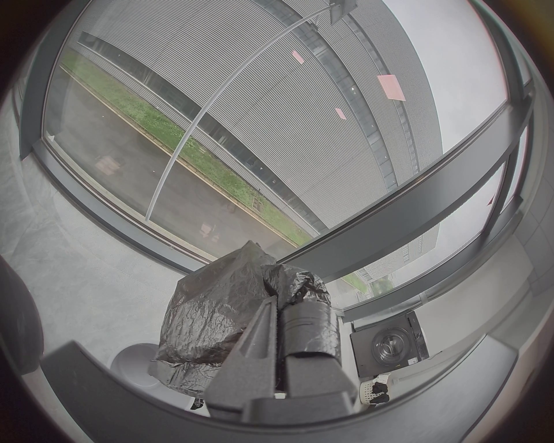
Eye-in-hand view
- Is the spot at pixel (374,311) less than 40 in from the camera?
1) No 2) Yes
- 1
- Depth comparison between the spot at pixel (294,115) and the spot at pixel (210,253): which is farther?
1) the spot at pixel (294,115) 2) the spot at pixel (210,253)
- 2
- The spot at pixel (247,152) is how far from the camera?
1) 15 in 2) 8 in
- 1
- Work out how far the spot at pixel (226,88) is from the camera's viewpoint.
1) 5 in 2) 10 in
- 2
